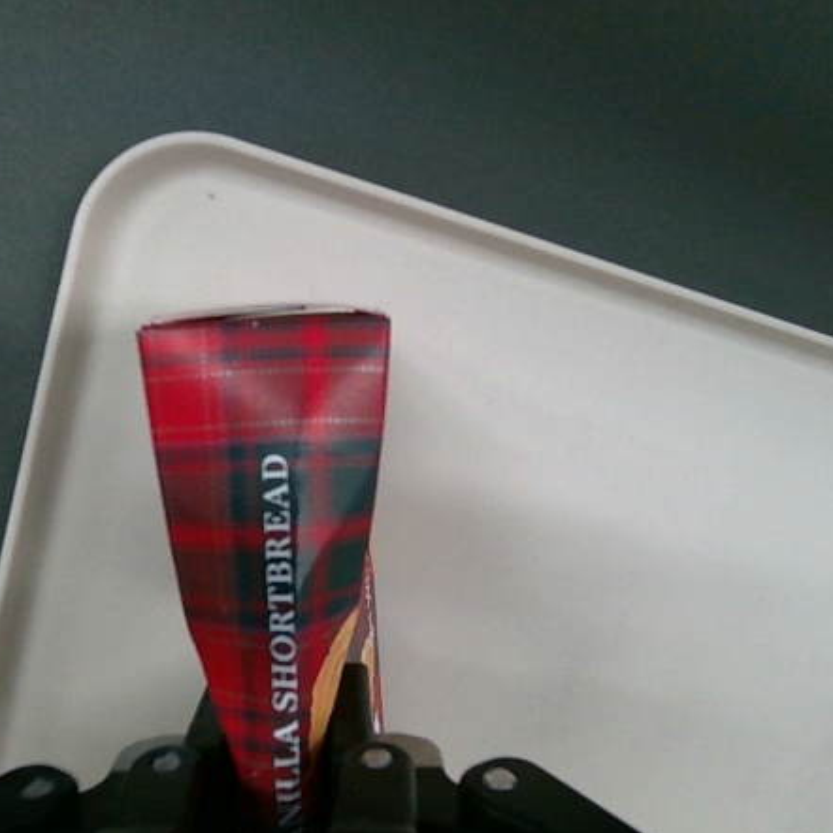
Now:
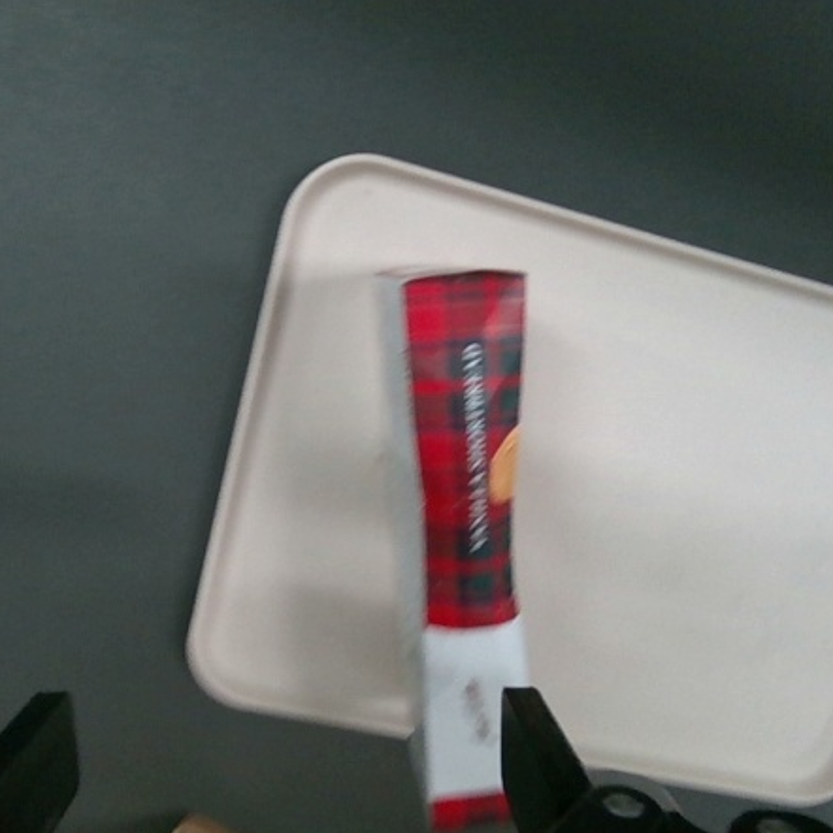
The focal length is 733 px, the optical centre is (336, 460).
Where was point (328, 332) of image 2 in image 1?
hidden
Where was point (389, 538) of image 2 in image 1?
hidden
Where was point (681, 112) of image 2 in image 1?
[646, 96]
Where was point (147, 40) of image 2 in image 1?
out of view
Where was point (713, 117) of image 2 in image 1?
[688, 106]
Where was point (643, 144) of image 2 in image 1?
[598, 138]
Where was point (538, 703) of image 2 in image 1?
on the gripper
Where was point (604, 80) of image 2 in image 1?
[542, 47]
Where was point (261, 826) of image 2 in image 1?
out of view
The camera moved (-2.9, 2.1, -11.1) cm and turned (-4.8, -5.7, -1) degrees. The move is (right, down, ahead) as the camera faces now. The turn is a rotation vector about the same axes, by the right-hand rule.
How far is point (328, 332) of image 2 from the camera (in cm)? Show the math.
Same point in image 1: hidden, so can't triangulate
Depth ≈ 33.3 cm
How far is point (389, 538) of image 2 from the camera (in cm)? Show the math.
Same point in image 1: hidden, so can't triangulate
Depth ≈ 35.9 cm
